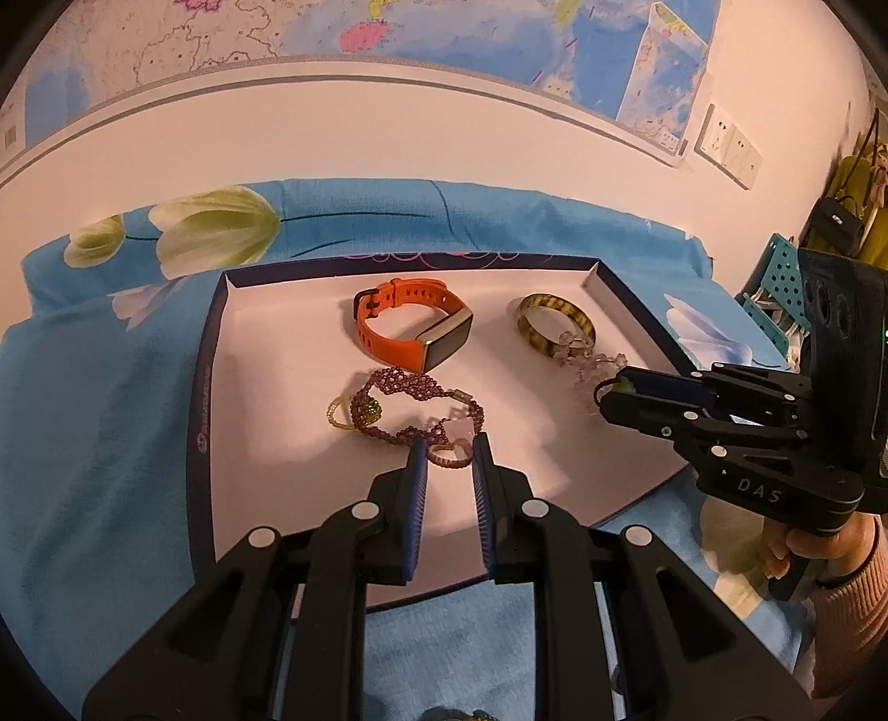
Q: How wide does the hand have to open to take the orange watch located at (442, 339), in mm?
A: 63
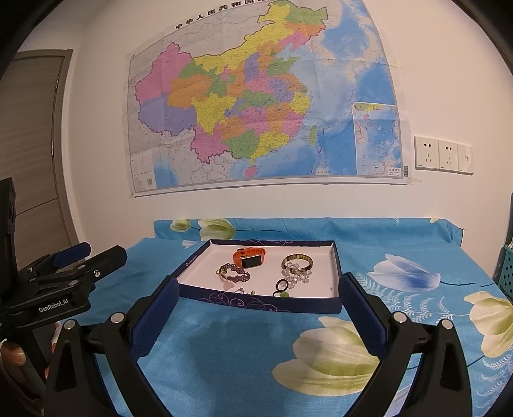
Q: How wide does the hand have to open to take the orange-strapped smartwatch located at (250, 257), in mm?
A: 64
